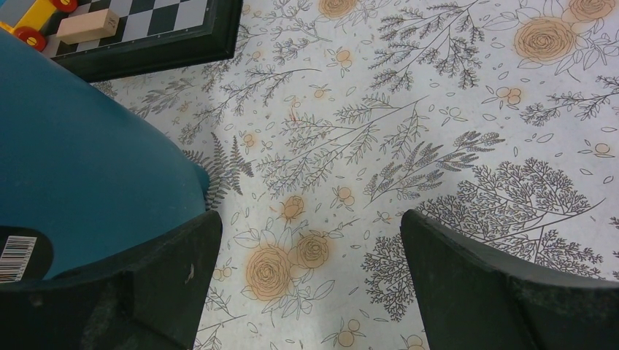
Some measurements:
The checkerboard at pixel (146, 29) lies ahead of the gripper tips, along the gripper axis, by 10.1 in.
The gap from the gripper tips to the bin at pixel (80, 160) is around 4.9 in.
The horizontal offset in the image from the tool tip to the checkerboard at pixel (146, 29) is 7.0 in left.
